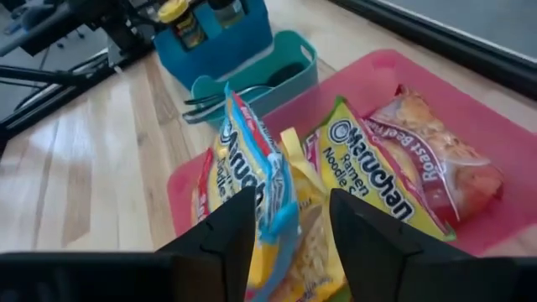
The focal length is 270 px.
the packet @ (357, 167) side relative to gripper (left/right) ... right
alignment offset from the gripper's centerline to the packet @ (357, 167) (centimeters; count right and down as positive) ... 5.4, 2.5
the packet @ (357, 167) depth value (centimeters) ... 20.0
